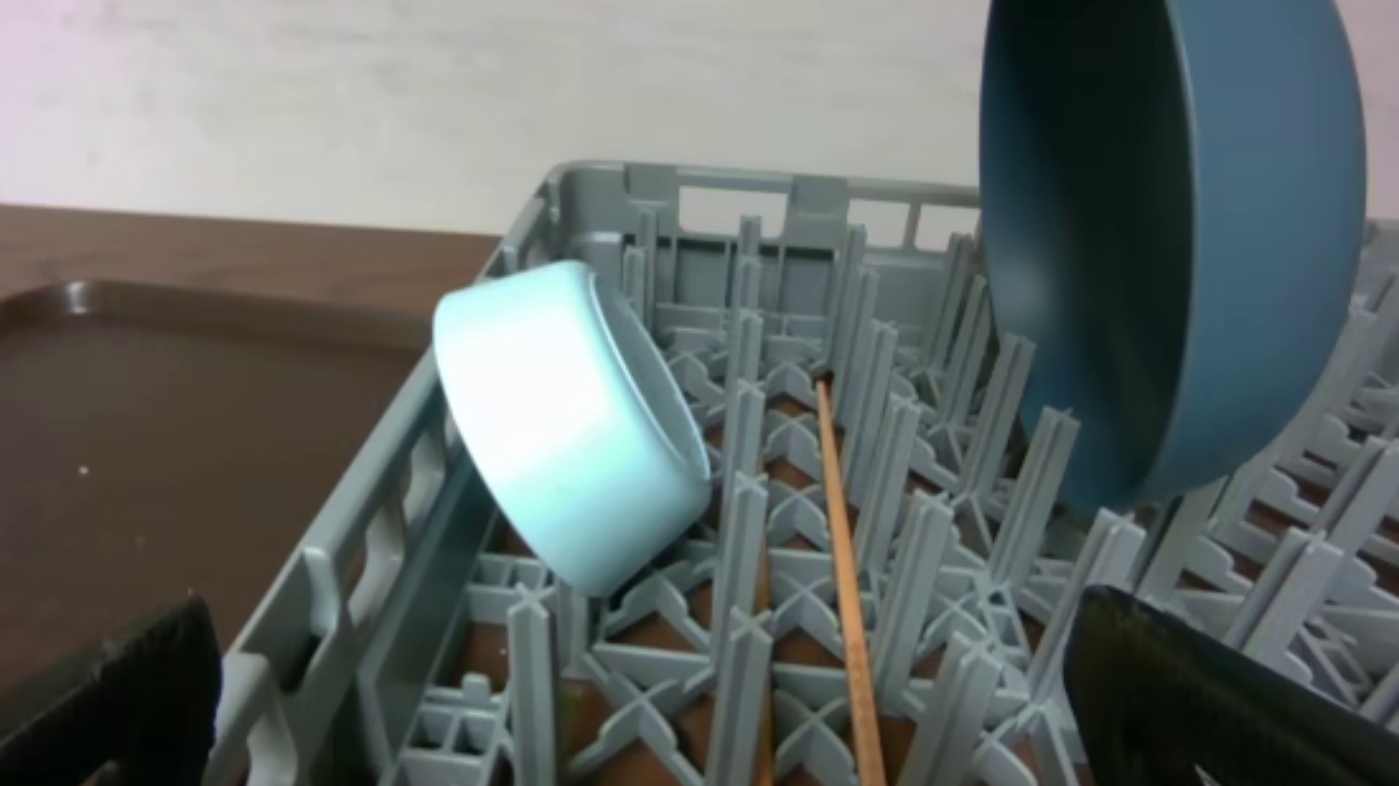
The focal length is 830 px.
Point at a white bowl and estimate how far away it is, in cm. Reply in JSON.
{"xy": [581, 433], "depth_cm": 23.8}
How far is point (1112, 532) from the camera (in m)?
0.232
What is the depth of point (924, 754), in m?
0.220
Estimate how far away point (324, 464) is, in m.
0.379
